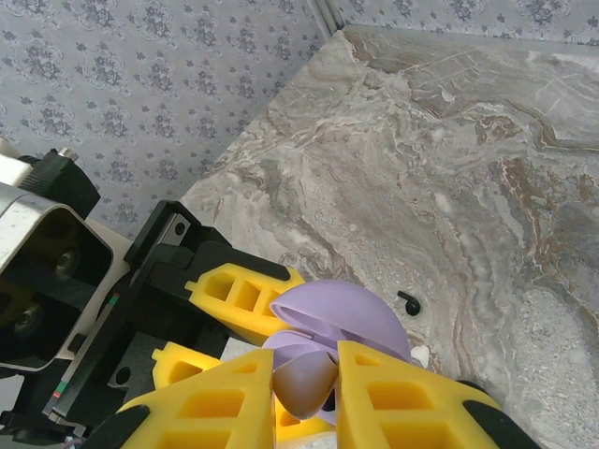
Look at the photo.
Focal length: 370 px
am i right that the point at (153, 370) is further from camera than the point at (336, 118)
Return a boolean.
false
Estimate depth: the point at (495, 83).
I'd say 19.2 inches.
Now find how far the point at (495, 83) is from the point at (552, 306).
It's about 12.2 inches.
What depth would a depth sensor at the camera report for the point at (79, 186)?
Around 7.1 inches.
